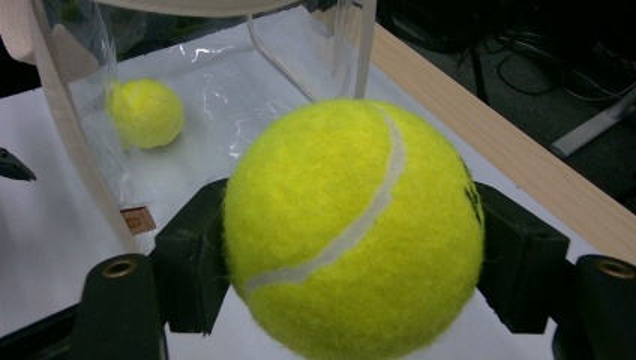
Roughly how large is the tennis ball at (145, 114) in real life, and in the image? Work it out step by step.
Real span ≈ 6.4 cm
Edge pixels: (139, 78), (152, 148)
Span in the image = √((152 − 139)² + (148 − 78)²) = 71 px
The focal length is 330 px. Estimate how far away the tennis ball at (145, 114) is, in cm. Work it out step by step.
Distance from the camera = focal length × real span ÷ span in the image = 330 × 6.4 ÷ 71 = 29.7 cm
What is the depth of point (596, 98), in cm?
137.3
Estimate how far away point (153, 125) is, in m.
0.300
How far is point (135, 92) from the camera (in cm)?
29.0
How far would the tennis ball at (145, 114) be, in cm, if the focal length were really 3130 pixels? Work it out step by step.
Distance from the camera = focal length × real span ÷ span in the image = 3130 × 6.4 ÷ 71 = 282.1 cm
